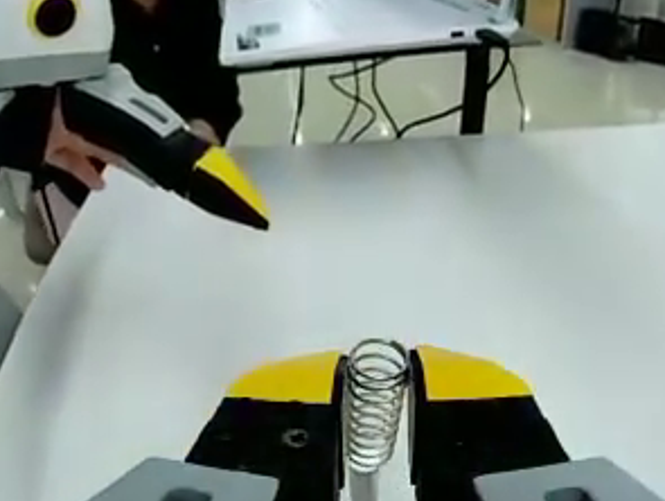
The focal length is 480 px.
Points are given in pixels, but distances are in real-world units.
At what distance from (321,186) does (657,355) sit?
32.2cm

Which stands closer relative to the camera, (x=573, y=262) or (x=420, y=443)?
(x=420, y=443)

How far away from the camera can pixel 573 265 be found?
1.109 ft

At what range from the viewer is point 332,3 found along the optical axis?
18.66 inches

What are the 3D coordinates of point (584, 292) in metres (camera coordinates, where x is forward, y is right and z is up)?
(0.311, 0.179, -0.037)

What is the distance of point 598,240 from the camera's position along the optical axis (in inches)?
14.15

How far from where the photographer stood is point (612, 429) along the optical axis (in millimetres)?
217

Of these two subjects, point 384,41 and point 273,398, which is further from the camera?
point 384,41

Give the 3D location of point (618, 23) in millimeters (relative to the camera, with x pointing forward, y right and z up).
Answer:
(3923, 3008, 2228)

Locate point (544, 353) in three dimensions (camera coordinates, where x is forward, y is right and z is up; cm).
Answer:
(27.1, 12.7, -6.8)

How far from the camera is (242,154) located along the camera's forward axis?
0.51 meters

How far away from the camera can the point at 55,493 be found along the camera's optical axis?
190 millimetres

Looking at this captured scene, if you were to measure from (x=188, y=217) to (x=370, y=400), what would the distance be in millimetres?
317

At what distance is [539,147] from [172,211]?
40.8cm

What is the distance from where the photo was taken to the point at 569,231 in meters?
0.38

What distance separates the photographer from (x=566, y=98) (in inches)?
123.50

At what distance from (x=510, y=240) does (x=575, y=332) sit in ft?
0.36

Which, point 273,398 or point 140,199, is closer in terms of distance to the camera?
point 273,398

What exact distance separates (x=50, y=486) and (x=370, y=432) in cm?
17.9

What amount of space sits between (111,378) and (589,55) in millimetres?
5341

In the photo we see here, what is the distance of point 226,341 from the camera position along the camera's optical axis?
0.29 metres

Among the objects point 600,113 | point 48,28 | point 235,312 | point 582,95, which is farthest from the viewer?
point 582,95

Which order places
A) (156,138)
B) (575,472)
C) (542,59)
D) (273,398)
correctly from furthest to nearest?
(542,59) > (156,138) > (273,398) > (575,472)
